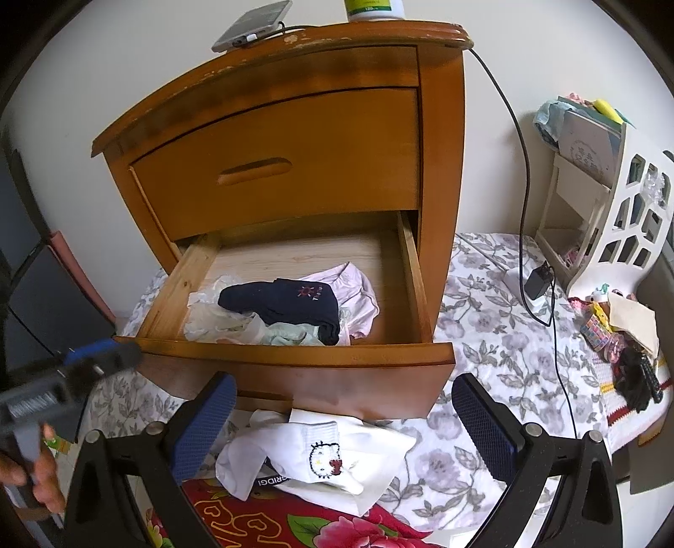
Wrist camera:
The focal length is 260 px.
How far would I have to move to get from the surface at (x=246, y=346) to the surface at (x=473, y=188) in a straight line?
668 millimetres.

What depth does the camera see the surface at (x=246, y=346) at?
198 millimetres.

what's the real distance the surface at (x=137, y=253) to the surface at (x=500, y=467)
1284 millimetres.

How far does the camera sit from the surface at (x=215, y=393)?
92 millimetres.

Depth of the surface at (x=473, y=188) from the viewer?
586 millimetres.

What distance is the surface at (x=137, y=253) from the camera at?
876 millimetres.

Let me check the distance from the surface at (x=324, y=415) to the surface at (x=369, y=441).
71 millimetres.

